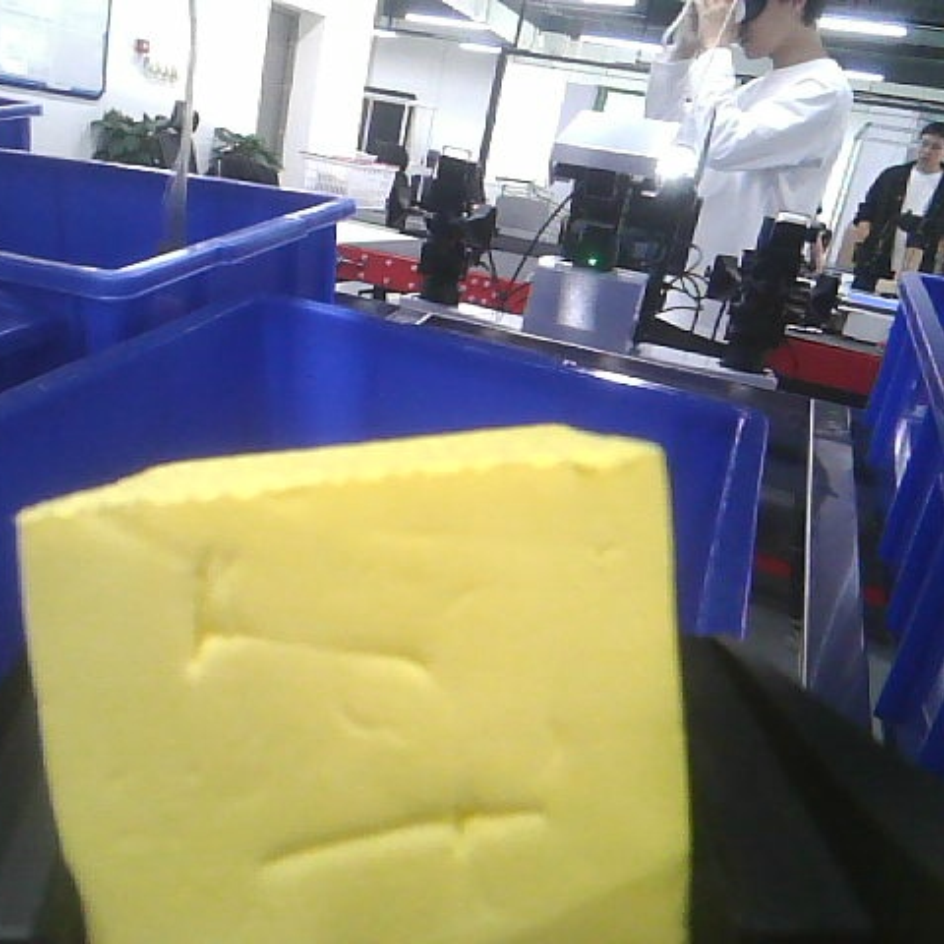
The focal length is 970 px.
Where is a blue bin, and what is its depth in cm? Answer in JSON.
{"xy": [339, 376], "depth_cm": 70.5}
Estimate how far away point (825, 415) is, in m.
1.062
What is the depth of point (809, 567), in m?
0.750
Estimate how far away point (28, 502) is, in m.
0.500
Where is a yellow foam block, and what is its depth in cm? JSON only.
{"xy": [360, 687], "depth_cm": 7.8}
